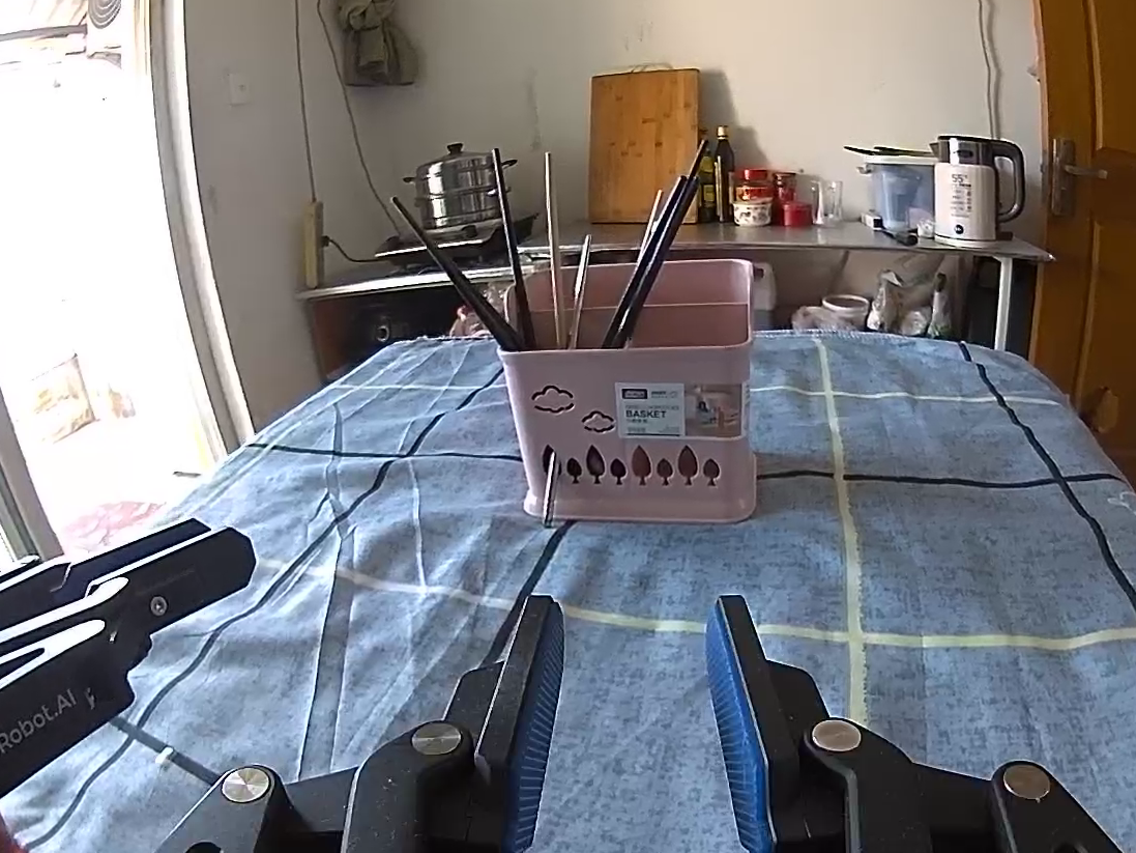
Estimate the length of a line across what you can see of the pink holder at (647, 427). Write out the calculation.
Actual size ≈ 13.9 cm
Edge pixels: (509, 395), (747, 390)
Size in the image = √((747 − 509)² + (395 − 390)²) = 238 px
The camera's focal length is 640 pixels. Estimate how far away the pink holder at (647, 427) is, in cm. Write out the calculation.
Depth = focal length × actual size / size in the image = 640 × 13.9 / 238 = 37.4 cm
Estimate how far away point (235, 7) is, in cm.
107.3
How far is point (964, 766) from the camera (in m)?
0.20
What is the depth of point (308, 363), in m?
1.60
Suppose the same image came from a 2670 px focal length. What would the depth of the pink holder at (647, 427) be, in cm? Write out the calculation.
Depth = focal length × actual size / size in the image = 2670 × 13.9 / 238 = 155.9 cm
